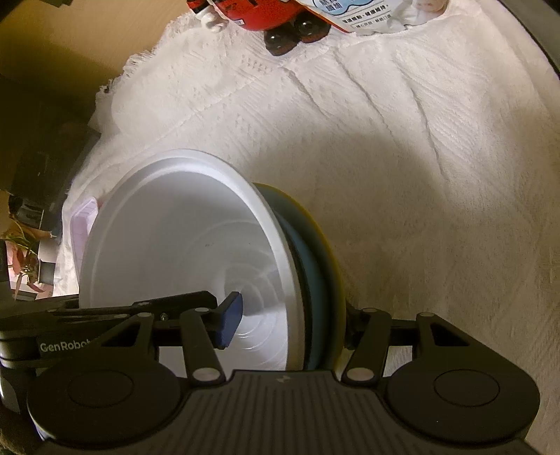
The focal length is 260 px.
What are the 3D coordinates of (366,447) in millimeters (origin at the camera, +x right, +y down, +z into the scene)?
(15, 38, 34)

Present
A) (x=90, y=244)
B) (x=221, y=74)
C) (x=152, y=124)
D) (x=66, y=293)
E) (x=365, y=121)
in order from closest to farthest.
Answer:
(x=90, y=244)
(x=365, y=121)
(x=221, y=74)
(x=152, y=124)
(x=66, y=293)

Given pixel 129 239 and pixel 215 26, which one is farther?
pixel 215 26

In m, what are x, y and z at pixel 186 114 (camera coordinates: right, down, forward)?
(-0.147, -0.185, 0.344)

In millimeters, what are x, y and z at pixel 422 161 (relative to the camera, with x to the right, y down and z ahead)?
(95, -52, 156)

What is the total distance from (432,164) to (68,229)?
91.3cm

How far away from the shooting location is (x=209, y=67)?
314 mm

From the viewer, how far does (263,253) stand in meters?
0.14

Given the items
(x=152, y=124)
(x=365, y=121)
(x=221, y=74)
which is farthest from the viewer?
(x=152, y=124)

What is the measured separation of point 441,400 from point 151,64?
20.46 inches

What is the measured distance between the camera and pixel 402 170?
0.538 ft

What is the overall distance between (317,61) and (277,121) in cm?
8.1

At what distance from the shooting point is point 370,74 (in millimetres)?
190

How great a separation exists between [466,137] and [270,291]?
16.6 cm

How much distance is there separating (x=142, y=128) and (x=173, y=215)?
1.269 ft

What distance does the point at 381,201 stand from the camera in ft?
0.56

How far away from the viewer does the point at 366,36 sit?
197 millimetres

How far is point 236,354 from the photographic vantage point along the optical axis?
5.81 inches

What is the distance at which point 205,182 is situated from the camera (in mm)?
117

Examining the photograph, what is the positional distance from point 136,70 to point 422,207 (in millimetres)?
509

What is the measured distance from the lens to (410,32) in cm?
16.7

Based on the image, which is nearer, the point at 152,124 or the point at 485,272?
the point at 485,272
